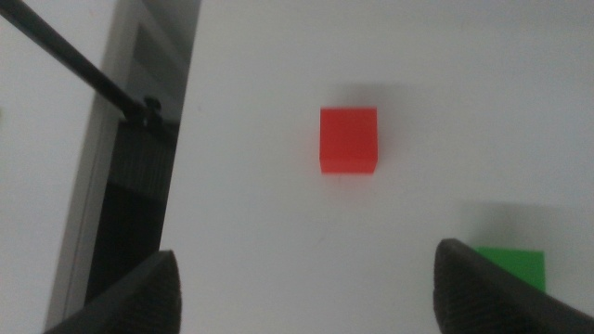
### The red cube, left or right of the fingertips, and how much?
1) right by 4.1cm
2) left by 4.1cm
1)

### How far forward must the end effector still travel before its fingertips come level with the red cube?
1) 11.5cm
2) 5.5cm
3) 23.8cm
3)

